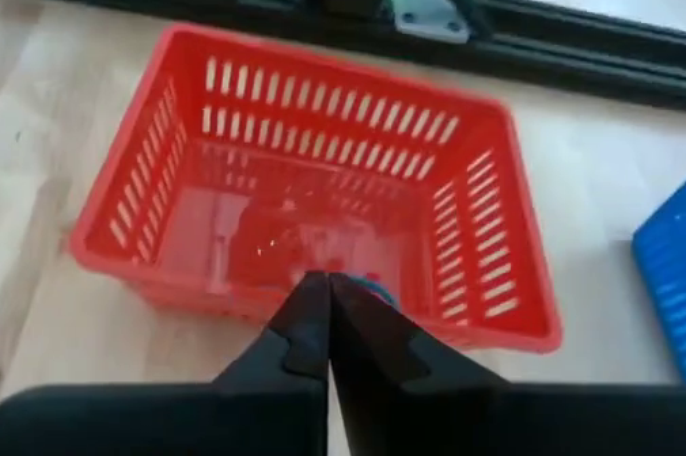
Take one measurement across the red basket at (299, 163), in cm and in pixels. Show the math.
Real size ≈ 15.0 cm
Edges: (111, 151), (538, 237)
Size in pixels = sqrt((538 - 111)^2 + (237 - 151)^2) = 436 px
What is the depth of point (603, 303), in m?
0.217
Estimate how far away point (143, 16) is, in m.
0.265
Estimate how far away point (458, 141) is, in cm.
20.6
